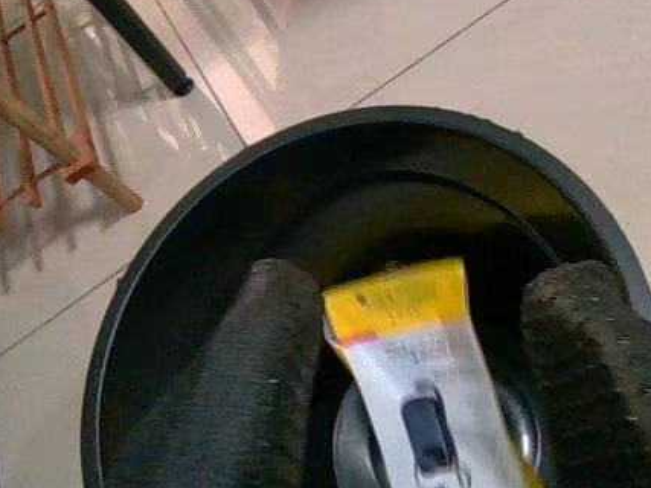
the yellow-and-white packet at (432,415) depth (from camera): 41.1 cm
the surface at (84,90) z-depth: 82.1 cm
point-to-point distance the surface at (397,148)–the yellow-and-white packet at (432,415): 19.7 cm
